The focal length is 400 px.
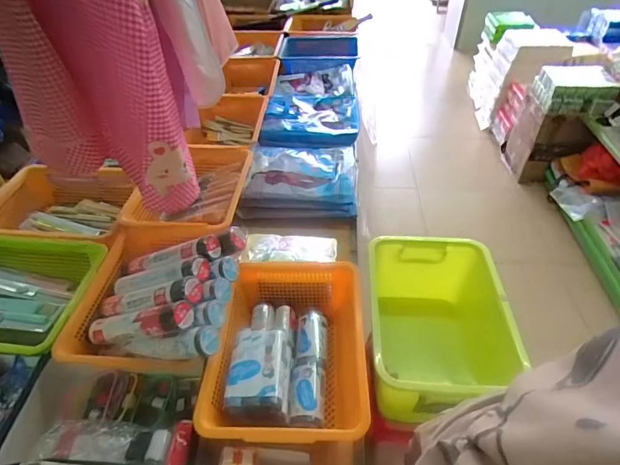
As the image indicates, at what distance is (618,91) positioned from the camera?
203.0 cm

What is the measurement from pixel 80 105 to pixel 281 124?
706 millimetres

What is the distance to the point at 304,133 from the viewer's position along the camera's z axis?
132.0 centimetres

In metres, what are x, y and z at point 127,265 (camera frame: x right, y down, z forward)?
(-0.406, 0.074, 0.895)

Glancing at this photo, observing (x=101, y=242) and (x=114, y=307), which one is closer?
(x=114, y=307)

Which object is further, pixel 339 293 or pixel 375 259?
pixel 375 259

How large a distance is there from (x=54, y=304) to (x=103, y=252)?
0.514 feet

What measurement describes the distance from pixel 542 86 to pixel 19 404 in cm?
246.2

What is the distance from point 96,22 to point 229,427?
655mm

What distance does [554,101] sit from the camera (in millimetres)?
2073

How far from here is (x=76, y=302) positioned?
821 mm

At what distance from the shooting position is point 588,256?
71.90 inches

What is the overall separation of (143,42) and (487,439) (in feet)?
2.157

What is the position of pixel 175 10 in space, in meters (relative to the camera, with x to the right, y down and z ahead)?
(-0.271, -0.447, 0.810)

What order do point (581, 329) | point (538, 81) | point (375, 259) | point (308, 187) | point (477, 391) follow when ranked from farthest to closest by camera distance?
point (538, 81)
point (581, 329)
point (375, 259)
point (308, 187)
point (477, 391)

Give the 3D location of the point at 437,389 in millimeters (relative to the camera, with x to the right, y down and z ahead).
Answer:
(290, 358, 915)

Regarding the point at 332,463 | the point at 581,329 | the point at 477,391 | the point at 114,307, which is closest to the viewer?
the point at 332,463

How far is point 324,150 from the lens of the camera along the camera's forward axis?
1.276 metres

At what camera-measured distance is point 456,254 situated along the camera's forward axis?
125.6cm

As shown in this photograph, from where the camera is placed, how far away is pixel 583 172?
82.41 inches

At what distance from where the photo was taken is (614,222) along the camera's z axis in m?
1.878

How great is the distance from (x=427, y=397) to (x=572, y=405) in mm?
697

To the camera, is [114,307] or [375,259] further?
[375,259]
